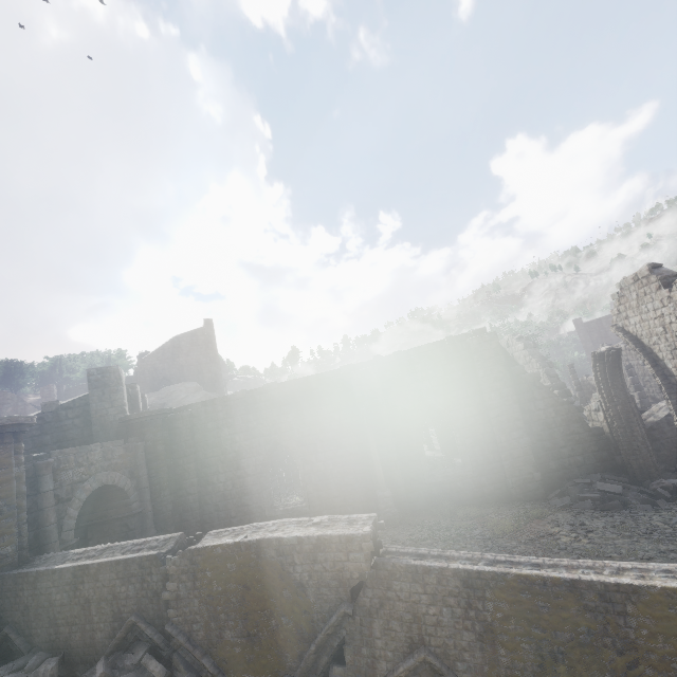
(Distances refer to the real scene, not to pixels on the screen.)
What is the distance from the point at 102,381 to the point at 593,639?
748 inches

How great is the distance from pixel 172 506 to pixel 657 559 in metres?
17.6

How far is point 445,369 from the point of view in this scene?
51.2ft

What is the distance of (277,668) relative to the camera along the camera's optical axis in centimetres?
631

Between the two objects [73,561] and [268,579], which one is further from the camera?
[73,561]

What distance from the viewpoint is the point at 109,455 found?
44.7 feet

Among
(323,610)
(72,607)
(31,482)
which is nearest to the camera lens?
(323,610)

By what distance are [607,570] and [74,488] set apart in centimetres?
1512

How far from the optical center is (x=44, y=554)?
9.44 meters

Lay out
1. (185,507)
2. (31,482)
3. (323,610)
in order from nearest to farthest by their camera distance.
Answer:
1. (323,610)
2. (31,482)
3. (185,507)

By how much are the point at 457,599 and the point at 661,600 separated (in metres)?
2.93

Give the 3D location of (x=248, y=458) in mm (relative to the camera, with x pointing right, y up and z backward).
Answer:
(-4350, -5775, -16281)

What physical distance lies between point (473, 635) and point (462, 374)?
1098 cm

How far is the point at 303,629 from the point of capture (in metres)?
6.24

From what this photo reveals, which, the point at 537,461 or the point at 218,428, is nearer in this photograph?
the point at 537,461

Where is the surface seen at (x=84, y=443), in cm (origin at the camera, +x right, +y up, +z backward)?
(-1174, -486, -1562)

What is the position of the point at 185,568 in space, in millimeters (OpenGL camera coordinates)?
(-3154, -4747, -6984)

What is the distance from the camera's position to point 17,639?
8234 millimetres

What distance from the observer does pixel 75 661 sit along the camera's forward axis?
7.80 meters

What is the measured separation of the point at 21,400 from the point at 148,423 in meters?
36.5

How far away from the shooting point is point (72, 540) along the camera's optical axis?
36.8 feet

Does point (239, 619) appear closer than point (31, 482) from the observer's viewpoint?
Yes

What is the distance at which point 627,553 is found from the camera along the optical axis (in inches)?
352
